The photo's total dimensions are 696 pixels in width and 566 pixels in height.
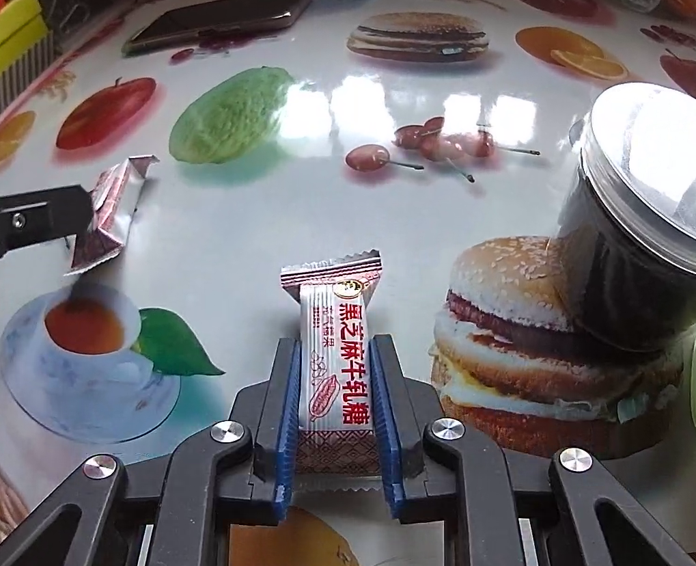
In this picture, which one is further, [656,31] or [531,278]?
[656,31]

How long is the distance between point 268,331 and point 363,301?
35 mm

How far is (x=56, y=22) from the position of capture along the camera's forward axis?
1.229 ft

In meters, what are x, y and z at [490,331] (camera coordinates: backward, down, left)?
(-0.132, 0.016, -0.047)

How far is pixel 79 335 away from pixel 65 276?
0.124ft

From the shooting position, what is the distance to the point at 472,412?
119 millimetres

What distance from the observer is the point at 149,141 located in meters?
0.213

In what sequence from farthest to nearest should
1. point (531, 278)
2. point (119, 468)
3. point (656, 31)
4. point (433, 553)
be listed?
1. point (656, 31)
2. point (531, 278)
3. point (433, 553)
4. point (119, 468)

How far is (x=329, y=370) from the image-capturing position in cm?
11.0

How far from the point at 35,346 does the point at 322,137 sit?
16.8 cm

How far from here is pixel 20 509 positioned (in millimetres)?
109

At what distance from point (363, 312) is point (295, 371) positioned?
1.10 inches

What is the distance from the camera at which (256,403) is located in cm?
9.2

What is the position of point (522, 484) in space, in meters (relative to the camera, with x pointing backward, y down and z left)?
(-0.069, 0.039, -0.033)

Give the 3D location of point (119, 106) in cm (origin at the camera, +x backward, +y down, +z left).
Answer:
(-24.4, -12.1, 16.0)

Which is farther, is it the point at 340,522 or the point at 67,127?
the point at 67,127

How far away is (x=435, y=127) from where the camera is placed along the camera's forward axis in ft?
0.617

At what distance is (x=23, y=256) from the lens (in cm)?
17.9

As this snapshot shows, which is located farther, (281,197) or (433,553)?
(281,197)

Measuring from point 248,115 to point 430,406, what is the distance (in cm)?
18.5

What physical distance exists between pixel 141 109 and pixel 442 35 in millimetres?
207

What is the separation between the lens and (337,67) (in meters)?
0.228

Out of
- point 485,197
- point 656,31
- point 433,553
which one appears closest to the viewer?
point 433,553
